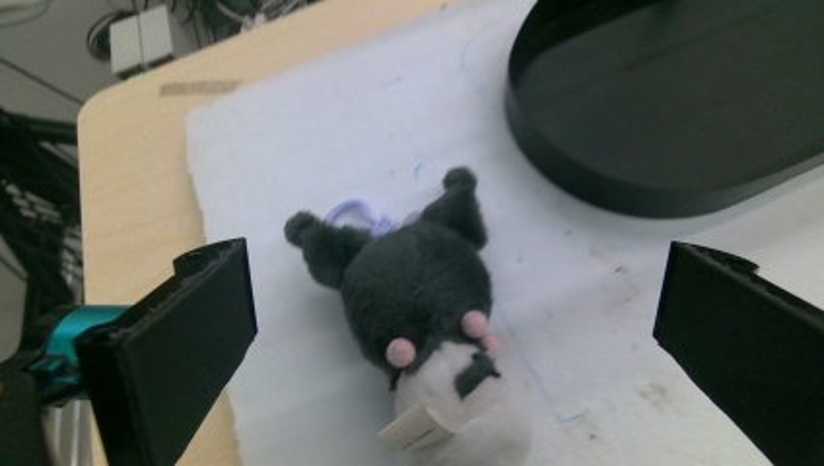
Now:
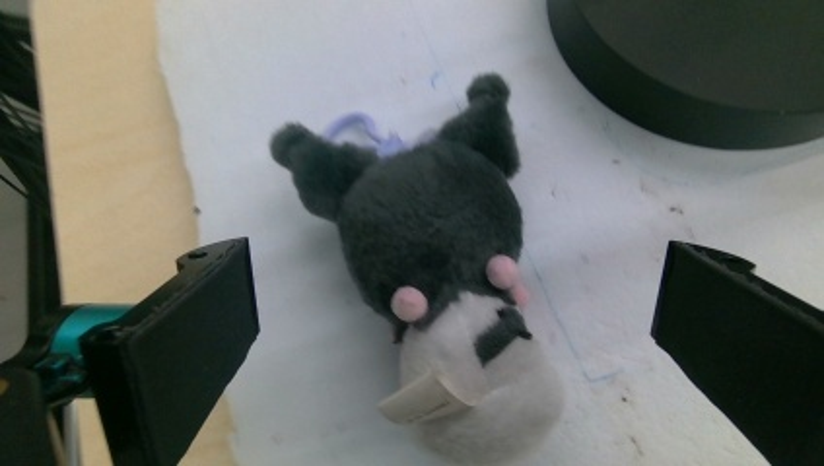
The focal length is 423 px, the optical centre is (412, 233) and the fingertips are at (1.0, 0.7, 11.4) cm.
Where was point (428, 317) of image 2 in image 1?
[416, 363]
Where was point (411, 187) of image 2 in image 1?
[399, 259]
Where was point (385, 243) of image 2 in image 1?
[380, 304]
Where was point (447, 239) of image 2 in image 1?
[429, 299]
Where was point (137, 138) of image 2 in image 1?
[163, 226]
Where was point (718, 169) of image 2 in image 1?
[652, 235]
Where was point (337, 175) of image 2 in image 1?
[339, 252]
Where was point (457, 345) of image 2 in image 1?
[440, 383]
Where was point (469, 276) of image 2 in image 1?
[448, 328]
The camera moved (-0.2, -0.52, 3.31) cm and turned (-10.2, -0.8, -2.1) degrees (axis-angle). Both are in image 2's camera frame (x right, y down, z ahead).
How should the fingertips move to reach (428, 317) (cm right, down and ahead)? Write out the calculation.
Match in image 1: (416, 363)
Lens distortion: small
Without the rotation = (416, 363) rotated by (10.2, 0.8, 2.1) degrees = (418, 284)
Parallax in y = 284 - 317 = -33 px
Pixels from centre = 284 - 233 = 51 px
Depth = (focal length * move down - pixels from centre * move ahead) / parallax = (423 * (-0.52) - 51 * 3.31) / (-33) = (-219.96 - 168.81) / (-33) = -388.77 / (-33) = 11.8 cm
Right of the camera = (x - centre x) * depth / focal length = (428 - 412) * 11.8 / 423 = 0.4 cm
Down from the camera = (y - centre y) * depth / focal length = (317 - 233) * 11.8 / 423 = 2.3 cm
Offset = (right, down, depth) - fingertips = (0.4, 2.3, 11.8) - (1.0, 0.7, 11.4) = (-0.6, 1.6, 0.4) cm
Between the fingers? maybe
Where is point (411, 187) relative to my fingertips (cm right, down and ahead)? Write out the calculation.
Match in image 1: (399, 259)
Lens distortion: small
Without the rotation = (399, 259) rotated by (10.2, 0.8, 2.1) degrees = (405, 183)
Parallax in x = 405 - 411 = -6 px, too small to triangulate
Estimated depth: about 12.9 cm
Right of the camera = (x - centre x) * depth / focal length = (411 - 412) * 12.9 / 423 = 0.0 cm
Down from the camera = (y - centre y) * depth / focal length = (187 - 233) * 12.9 / 423 = -1.4 cm
Offset = (right, down, depth) - fingertips = (0.0, -1.4, 12.9) - (1.0, 0.7, 11.4) = (-1.0, -2.1, 1.5) cm
Between the fingers? no
